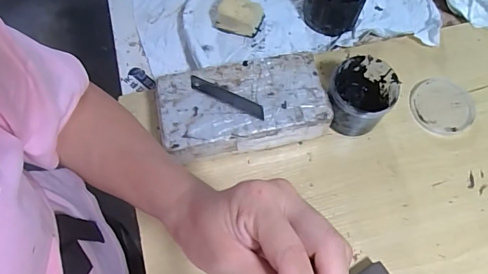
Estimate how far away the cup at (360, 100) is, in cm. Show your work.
Edges: (358, 54), (358, 136)
Real size ≈ 10.5 cm
Size in pixels = 136 - 54 = 82 px
Focal length ≈ 400 px
Depth = focal length × real size / size in pixels = 400 × 10.5 / 82 = 51.2 cm
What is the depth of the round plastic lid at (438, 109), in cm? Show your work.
Edges: (409, 105), (475, 105)
Real size ≈ 9.0 cm
Size in pixels = 475 - 409 = 66 px
Depth = focal length × real size / size in pixels = 400 × 9.0 / 66 = 54.5 cm
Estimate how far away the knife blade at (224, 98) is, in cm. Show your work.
Edges: (190, 80), (264, 114)
Real size ≈ 9.7 cm
Size in pixels = √((264 - 190)² + (114 - 80)²) = 81 px
Depth = focal length × real size / size in pixels = 400 × 9.7 / 81 = 47.9 cm
